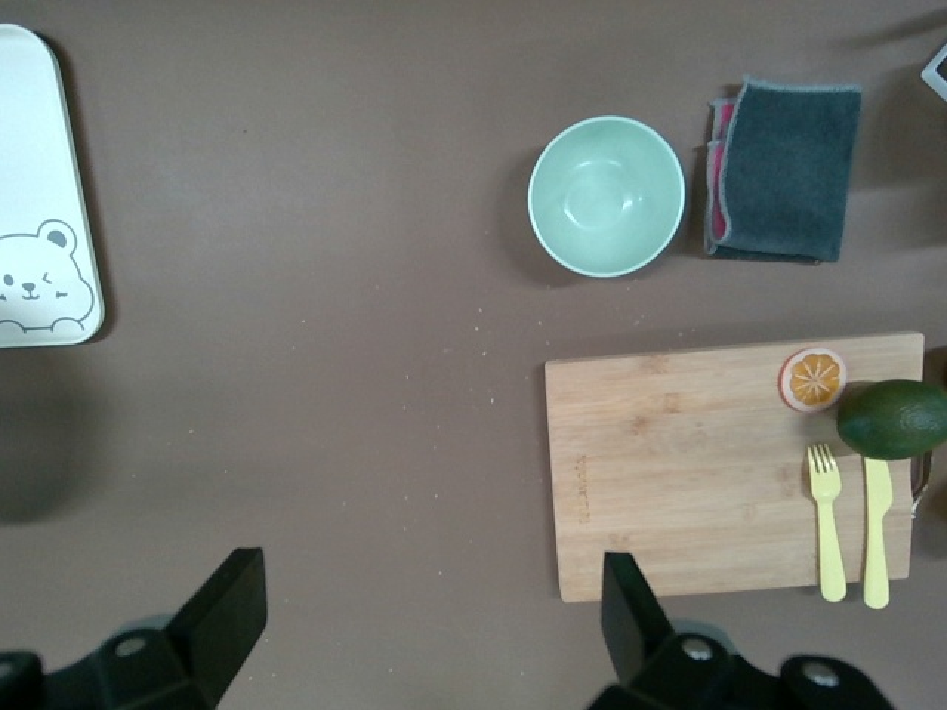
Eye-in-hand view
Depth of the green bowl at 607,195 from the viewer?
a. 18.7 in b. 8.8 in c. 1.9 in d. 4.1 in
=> a. 18.7 in
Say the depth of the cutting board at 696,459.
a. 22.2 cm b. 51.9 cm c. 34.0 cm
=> b. 51.9 cm
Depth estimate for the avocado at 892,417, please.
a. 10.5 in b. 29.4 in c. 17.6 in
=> c. 17.6 in
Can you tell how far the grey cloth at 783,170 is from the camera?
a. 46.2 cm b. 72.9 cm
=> a. 46.2 cm
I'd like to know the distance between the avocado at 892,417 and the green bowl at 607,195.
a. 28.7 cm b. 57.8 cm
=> a. 28.7 cm
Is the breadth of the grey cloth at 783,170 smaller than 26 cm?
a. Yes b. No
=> a. Yes
